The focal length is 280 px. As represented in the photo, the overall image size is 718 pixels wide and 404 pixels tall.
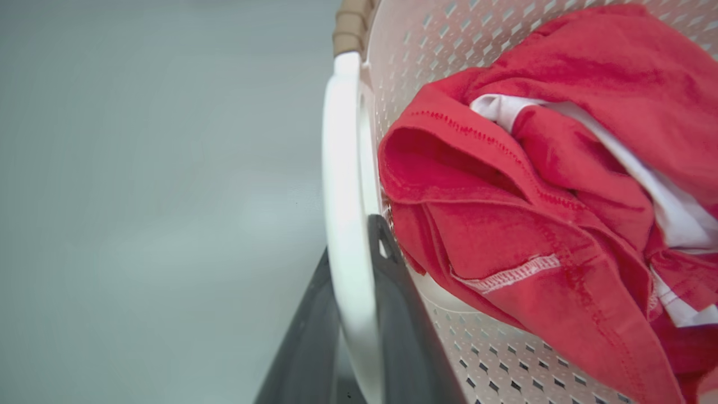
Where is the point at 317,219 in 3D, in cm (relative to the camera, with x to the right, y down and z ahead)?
(-5.4, 0.7, 35.6)

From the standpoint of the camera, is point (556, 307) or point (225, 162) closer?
point (556, 307)

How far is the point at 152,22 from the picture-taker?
0.35 meters

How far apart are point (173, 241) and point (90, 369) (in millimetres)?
193

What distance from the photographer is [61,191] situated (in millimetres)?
332

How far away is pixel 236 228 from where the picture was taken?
0.35m

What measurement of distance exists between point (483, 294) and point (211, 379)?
0.36 meters

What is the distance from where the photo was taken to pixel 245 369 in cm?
34.4

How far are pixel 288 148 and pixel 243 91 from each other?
0.324 ft

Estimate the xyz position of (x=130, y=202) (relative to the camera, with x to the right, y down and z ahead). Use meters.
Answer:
(-0.290, -0.015, 0.339)

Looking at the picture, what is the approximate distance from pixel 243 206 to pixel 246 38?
0.752ft

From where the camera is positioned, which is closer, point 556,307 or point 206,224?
point 556,307

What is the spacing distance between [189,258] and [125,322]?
11.3 centimetres

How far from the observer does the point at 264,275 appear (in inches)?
13.73

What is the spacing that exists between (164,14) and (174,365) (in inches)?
18.07

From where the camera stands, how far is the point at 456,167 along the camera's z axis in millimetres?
132

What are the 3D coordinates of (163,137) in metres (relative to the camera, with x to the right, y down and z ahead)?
(-0.251, -0.099, 0.345)

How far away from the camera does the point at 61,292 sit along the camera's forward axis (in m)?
0.33

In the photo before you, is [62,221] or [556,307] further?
[62,221]

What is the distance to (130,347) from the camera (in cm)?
32.9

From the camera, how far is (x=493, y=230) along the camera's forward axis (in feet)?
0.41
